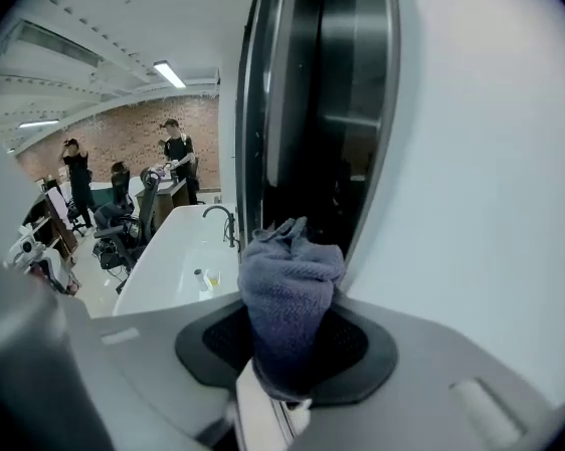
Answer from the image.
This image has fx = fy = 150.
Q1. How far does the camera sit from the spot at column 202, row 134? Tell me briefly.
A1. I'd say 2.97 m.

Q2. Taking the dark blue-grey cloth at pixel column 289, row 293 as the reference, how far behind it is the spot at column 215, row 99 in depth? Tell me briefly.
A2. Roughly 2.55 m.

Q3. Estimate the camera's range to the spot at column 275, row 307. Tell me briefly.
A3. The spot at column 275, row 307 sits about 0.08 m away.

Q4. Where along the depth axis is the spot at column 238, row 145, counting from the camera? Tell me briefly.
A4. That's 1.70 m.

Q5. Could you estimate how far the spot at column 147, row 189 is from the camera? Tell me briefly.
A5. 1.07 m from the camera.

